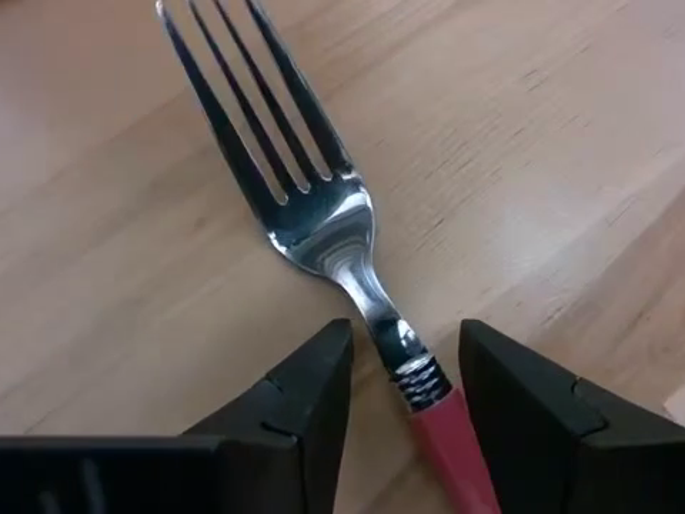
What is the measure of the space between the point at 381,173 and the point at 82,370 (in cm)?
8.4

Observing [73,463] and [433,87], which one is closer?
[73,463]

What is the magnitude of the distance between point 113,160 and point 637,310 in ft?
0.44

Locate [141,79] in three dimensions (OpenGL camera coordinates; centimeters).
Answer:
(-4.9, 4.3, -11.6)

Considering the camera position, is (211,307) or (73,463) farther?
(211,307)

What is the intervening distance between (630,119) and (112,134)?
0.428ft

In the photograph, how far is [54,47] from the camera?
0.385 ft

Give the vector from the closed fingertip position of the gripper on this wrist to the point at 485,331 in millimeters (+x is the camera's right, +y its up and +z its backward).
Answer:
(14, 4, 13)

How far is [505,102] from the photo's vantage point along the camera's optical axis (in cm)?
11.6

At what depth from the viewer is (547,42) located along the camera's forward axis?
118 millimetres

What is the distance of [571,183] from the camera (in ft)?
0.37

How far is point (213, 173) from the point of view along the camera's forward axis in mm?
112

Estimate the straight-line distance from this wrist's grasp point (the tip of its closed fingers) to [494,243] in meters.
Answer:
0.03

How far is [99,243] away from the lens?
0.11 metres

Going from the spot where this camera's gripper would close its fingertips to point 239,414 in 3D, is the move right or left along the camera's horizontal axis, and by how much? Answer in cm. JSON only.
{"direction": "left", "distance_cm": 3.0}

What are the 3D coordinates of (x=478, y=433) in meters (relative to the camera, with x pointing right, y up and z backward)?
(0.028, -0.036, -0.092)

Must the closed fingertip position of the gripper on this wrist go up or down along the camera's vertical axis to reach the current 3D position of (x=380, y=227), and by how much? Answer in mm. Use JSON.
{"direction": "up", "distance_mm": 27}

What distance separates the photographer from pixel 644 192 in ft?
0.37

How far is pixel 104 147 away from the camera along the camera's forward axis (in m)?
0.11

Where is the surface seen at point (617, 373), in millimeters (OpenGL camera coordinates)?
(67, -28, -107)

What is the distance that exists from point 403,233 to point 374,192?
0.040ft

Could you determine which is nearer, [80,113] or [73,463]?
[73,463]

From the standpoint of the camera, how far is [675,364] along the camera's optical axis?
10.8 cm

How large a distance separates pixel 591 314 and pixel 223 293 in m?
0.09

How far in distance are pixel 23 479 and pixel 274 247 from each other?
0.252 ft
